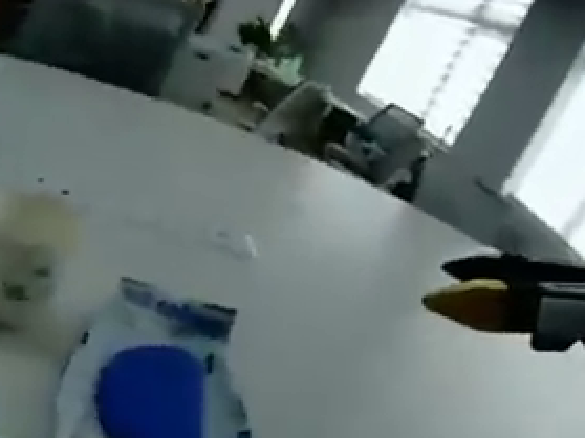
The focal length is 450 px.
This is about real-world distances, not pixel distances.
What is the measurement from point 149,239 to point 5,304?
164 mm

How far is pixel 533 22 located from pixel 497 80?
52.8cm

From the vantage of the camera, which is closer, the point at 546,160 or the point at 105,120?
the point at 105,120

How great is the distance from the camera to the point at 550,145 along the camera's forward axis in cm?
232.3

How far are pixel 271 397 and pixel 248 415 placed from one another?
0.031 metres

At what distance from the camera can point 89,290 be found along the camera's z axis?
0.317 m

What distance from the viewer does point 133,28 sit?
100.2 cm

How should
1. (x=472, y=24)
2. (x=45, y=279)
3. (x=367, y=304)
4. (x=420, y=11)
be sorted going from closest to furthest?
(x=45, y=279)
(x=367, y=304)
(x=472, y=24)
(x=420, y=11)

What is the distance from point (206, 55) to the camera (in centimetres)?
290.1

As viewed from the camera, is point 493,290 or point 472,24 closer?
point 493,290

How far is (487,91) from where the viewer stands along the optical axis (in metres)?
2.797

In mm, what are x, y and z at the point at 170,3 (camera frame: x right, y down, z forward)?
(-300, -561, 1015)

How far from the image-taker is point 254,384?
0.314 m

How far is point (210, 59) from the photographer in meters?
2.932

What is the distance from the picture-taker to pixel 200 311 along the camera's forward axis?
33.5 centimetres

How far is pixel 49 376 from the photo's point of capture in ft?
0.779

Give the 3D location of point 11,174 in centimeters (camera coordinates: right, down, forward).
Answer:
(-29.2, -5.4, 39.8)

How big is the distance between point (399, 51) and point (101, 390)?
13.392 feet

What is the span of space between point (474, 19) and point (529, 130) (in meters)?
1.230

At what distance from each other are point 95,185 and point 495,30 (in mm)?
3290

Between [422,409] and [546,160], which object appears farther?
[546,160]

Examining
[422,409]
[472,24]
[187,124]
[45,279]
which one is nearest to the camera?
[45,279]

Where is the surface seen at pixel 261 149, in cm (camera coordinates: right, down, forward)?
(-5.5, -12.3, 77.9)
